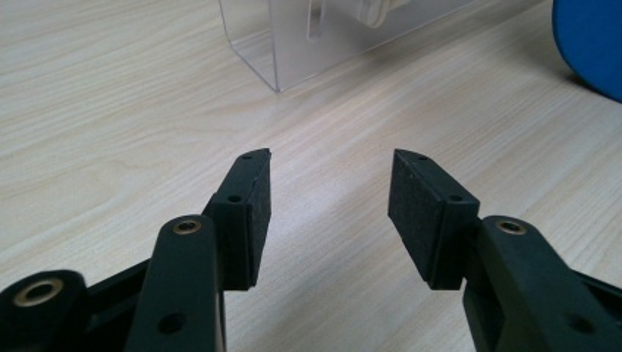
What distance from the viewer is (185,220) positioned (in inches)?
2.98

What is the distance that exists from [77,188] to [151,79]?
86mm

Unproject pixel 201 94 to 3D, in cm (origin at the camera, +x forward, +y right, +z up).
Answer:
(20.1, -6.8, 5.1)

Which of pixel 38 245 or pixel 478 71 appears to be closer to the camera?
pixel 38 245

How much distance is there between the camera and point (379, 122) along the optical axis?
0.622ft

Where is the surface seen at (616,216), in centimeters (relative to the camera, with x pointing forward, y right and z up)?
(15.5, 15.1, -2.0)

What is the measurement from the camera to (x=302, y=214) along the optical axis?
6.01 inches

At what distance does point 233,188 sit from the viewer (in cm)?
8.4

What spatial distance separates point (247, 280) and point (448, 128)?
0.154 m

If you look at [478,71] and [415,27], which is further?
[415,27]

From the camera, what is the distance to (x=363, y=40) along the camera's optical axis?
218mm

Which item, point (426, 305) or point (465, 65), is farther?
point (465, 65)

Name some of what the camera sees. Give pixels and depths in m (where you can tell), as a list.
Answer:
- clear plastic stand (323, 37)
- blue cap (591, 44): 0.192 m

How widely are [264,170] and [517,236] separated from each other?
69mm

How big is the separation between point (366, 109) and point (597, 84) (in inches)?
5.97

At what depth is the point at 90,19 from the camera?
9.79 inches

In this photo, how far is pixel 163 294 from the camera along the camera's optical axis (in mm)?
55

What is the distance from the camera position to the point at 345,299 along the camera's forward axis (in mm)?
130
